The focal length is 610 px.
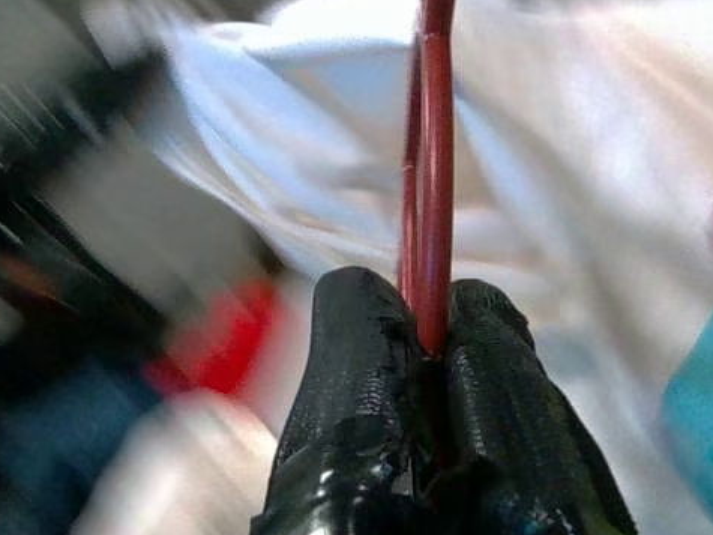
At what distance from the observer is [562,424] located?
0.065m

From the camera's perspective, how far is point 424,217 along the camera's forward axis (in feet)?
0.288

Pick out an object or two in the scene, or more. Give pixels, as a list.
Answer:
- hanger (431, 191)

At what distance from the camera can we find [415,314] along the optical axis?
0.082m

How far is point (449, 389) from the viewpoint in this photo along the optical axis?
0.072m

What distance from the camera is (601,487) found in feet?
0.201

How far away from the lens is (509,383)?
0.225ft

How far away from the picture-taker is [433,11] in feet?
0.304
